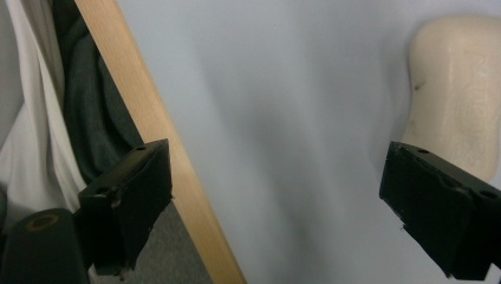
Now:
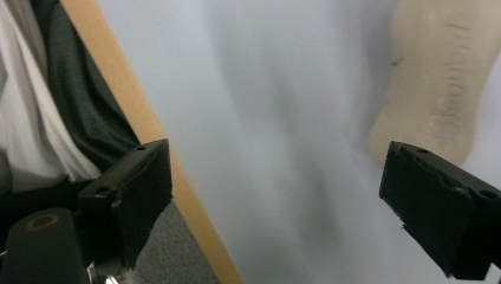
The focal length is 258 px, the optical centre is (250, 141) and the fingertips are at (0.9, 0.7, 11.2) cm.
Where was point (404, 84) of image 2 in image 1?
[429, 105]
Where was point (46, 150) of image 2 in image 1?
[50, 184]
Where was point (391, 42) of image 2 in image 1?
[412, 68]
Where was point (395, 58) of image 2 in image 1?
[416, 83]
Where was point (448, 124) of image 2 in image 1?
[475, 141]
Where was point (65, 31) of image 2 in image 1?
[86, 63]
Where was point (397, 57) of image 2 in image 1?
[419, 81]
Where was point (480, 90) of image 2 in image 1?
[499, 110]
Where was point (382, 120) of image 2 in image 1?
[407, 140]
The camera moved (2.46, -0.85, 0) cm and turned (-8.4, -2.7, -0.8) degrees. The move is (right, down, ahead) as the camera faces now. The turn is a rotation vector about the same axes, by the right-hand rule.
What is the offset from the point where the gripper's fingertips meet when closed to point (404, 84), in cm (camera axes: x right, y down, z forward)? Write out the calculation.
In image 1: (429, 105)
Lens distortion: small
Without the rotation = (429, 105) rotated by (8.4, 2.7, 0.8) degrees = (455, 66)
Disparity in x = 455 - 404 = 51 px
Pixels from centre = 455 - 250 = 205 px
Depth = (focal length · move right - pixels from centre · move ahead) / disparity = (258 · 2.46 - 205 · 0) / 51 = (634.68 - 0) / 51 = 634.68 / 51 = 12.4 cm
Right of the camera = (x - centre x) · depth / focal length = (404 - 250) · 12.4 / 258 = 7.4 cm
Down from the camera = (y - centre y) · depth / focal length = (84 - 141) · 12.4 / 258 = -2.7 cm
From the fingertips = (right, down, depth) - fingertips = (7.4, -2.7, 12.4) - (0.9, 0.7, 11.2) = (6.5, -3.4, 1.2) cm
Is that point where the fingertips would close? no
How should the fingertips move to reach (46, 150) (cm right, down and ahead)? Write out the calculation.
In image 1: (50, 184)
Lens distortion: small
Without the rotation = (50, 184) rotated by (8.4, 2.7, 0.8) degrees = (71, 142)
Disparity in x = 71 - 46 = 25 px
Pixels from centre = 71 - 250 = -179 px
Depth = (focal length · move right - pixels from centre · move ahead) / disparity = (258 · 2.46 - (-179) · 0) / 25 = (634.68 - 0) / 25 = 634.68 / 25 = 25.4 cm
Right of the camera ≈ -20.3 cm
Down from the camera ≈ 0.9 cm
From the fingertips = (right, down, depth) - fingertips = (-20.3, 0.9, 25.4) - (0.9, 0.7, 11.2) = (-21.2, 0.2, 14.2) cm
Is that point where the fingertips would close? no
